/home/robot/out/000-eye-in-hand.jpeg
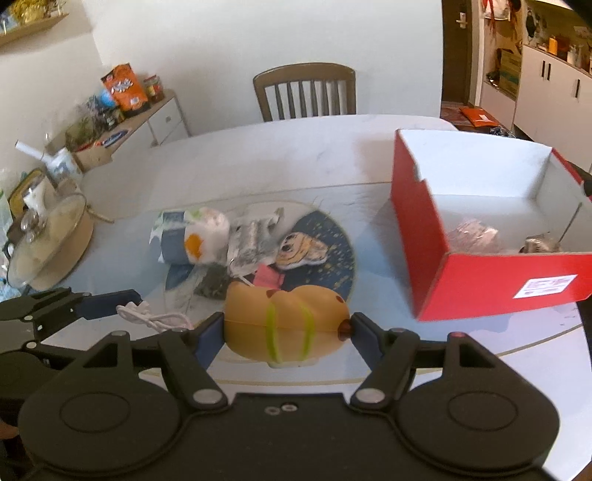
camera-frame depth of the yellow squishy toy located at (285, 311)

The distance from the camera to the yellow squishy toy located at (285, 311) comes out to 122 millimetres.

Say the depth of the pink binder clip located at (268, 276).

As far as I can tell, the pink binder clip located at (268, 276) is 307 millimetres from the camera.

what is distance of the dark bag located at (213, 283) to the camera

Measured from the camera, the dark bag located at (213, 283) is 300 millimetres away.

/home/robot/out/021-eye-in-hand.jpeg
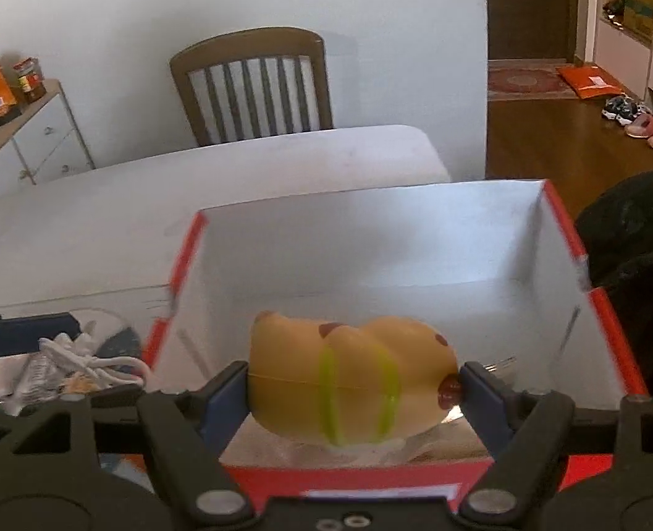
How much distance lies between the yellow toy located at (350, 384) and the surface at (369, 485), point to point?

In the real scene, the yellow toy located at (350, 384) and the surface at (369, 485) are separated by 103 millimetres, point to point.

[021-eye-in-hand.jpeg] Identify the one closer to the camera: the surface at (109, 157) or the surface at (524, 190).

Between the surface at (109, 157) and the surface at (524, 190), the lens is nearest to the surface at (524, 190).

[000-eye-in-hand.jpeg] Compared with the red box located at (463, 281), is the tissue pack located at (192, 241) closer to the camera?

No.

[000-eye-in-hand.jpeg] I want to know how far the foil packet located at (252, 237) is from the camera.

Measured from the camera, the foil packet located at (252, 237) is 353 millimetres away.

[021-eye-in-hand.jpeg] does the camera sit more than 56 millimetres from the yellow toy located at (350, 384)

Yes.

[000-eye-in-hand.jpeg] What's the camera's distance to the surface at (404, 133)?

Relative to the camera, the surface at (404, 133) sits at a depth of 306 millimetres.

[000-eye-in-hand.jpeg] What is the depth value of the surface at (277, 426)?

The depth of the surface at (277, 426) is 48 millimetres.

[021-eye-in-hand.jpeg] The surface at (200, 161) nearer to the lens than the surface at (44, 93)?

Yes.

